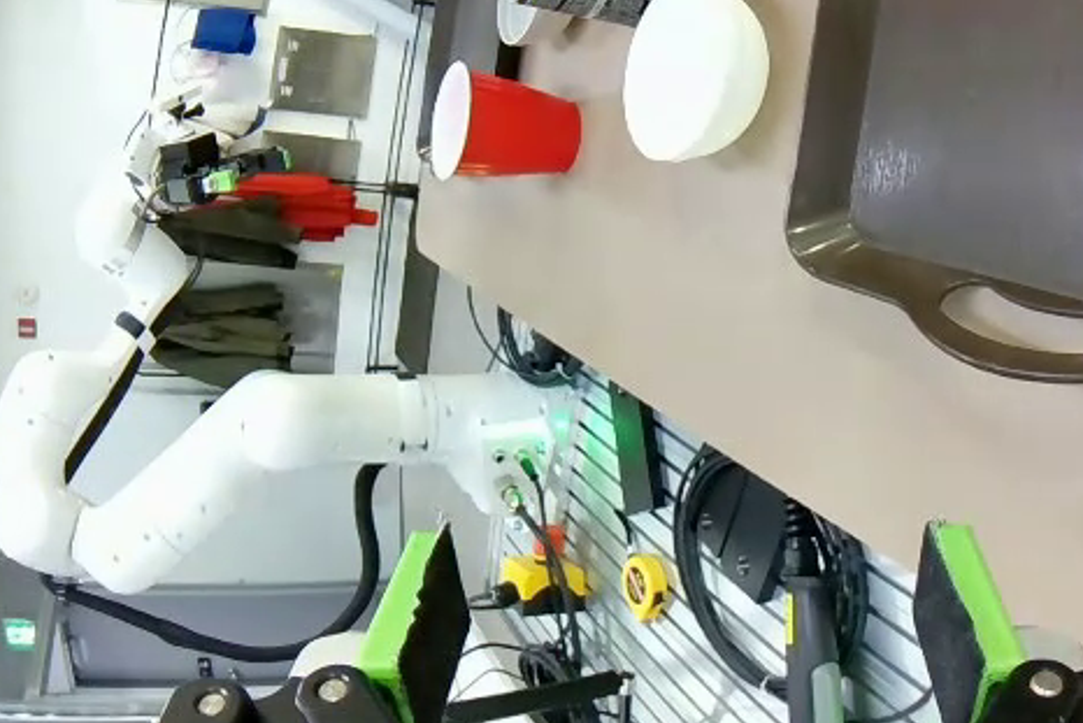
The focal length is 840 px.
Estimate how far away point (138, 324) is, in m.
0.99
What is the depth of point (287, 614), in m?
4.54
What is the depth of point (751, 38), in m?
0.45
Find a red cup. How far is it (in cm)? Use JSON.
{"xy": [498, 126], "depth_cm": 65.2}
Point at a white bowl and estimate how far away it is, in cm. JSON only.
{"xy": [700, 54], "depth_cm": 45.6}
